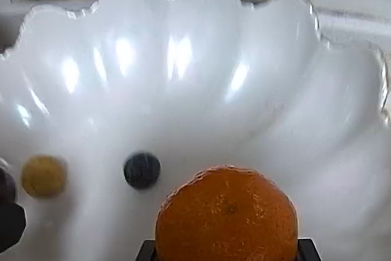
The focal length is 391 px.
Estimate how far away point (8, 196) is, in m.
0.135
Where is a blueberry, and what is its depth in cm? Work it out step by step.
Location: (140, 170)
Edge pixels: (142, 152), (142, 191)
Apparent size = 191 - 152 = 39 px
Physical size ≈ 2.2 cm
Depth = focal length × physical size / apparent size = 391 × 2.2 / 39 = 22.1 cm
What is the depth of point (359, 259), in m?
0.158
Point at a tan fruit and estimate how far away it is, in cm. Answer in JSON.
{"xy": [43, 176], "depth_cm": 21.4}
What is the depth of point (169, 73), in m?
0.263
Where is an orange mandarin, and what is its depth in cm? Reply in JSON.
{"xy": [226, 246], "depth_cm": 10.1}
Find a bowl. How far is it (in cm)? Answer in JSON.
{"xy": [171, 64], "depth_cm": 26.2}
